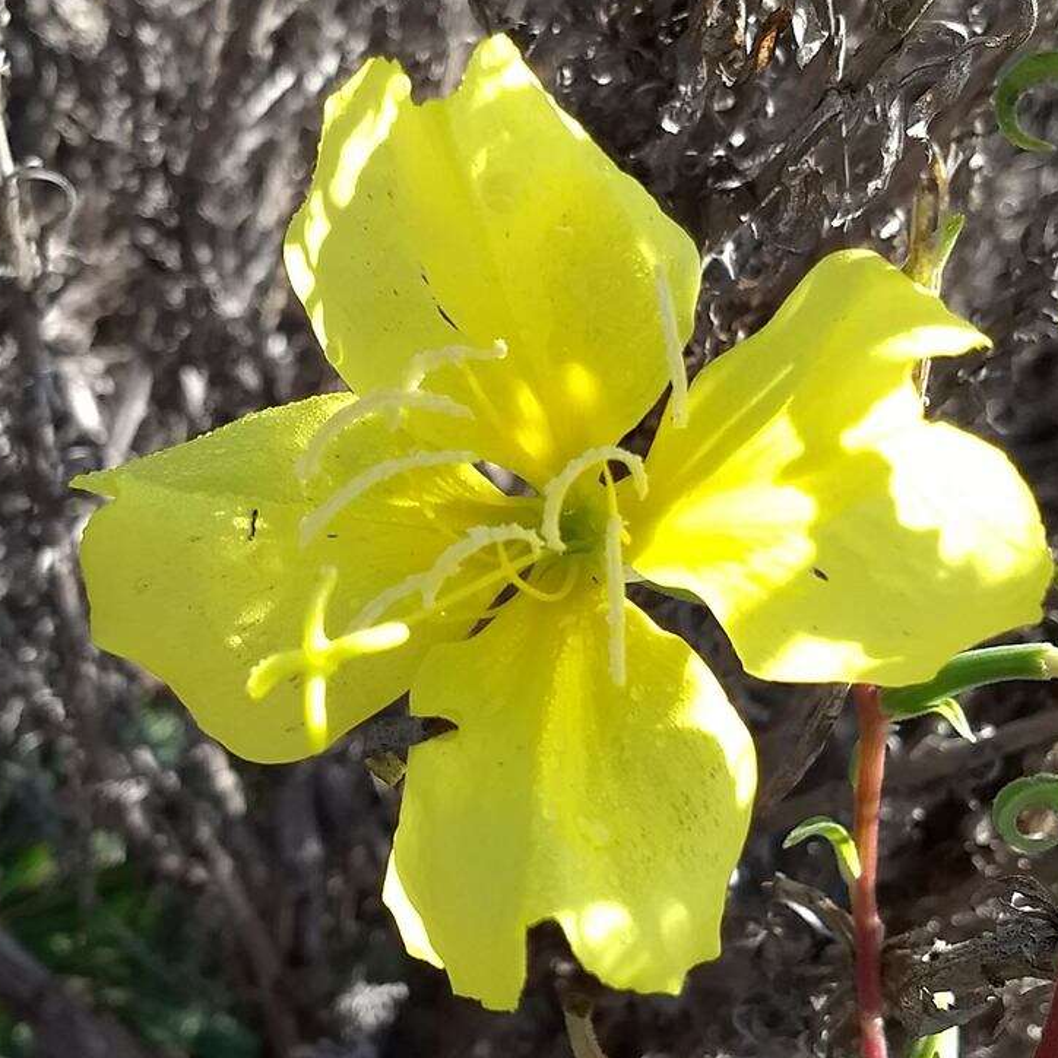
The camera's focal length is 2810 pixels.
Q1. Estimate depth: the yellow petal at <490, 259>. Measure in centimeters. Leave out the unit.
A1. 23.3

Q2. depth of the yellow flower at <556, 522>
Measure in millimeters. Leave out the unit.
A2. 228

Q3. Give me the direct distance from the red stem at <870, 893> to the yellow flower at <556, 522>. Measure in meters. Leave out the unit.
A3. 0.039

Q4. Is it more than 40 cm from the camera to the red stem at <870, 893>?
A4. nope

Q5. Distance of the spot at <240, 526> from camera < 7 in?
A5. nope

